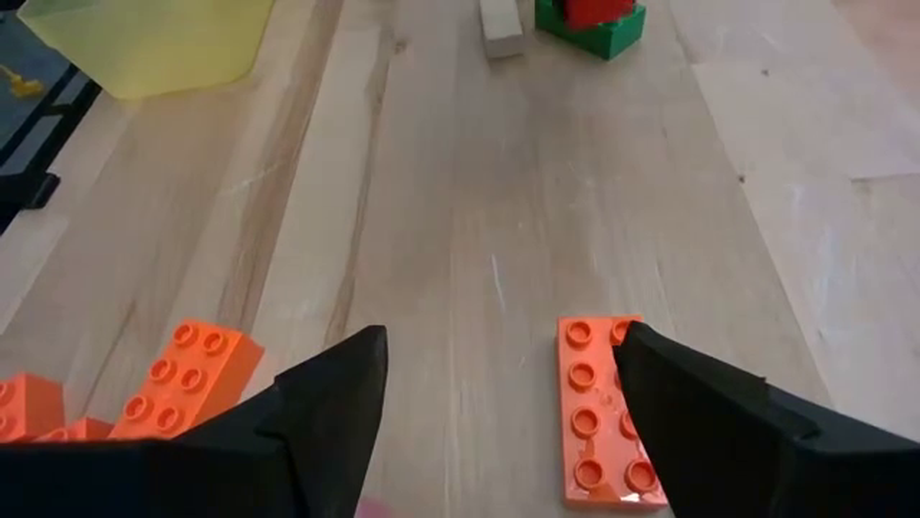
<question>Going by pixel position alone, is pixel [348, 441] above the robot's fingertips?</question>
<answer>No.</answer>
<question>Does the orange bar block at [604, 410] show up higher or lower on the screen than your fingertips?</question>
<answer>The orange bar block at [604, 410] is lower in the camera image.</answer>
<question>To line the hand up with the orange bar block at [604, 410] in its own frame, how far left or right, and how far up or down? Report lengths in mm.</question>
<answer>Aligning the claw with the orange bar block at [604, 410] in the gripper frame takes 38 mm right and 46 mm down.</answer>
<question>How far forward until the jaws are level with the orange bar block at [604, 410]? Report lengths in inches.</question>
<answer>The orange bar block at [604, 410] is 1.3 in ahead.</answer>
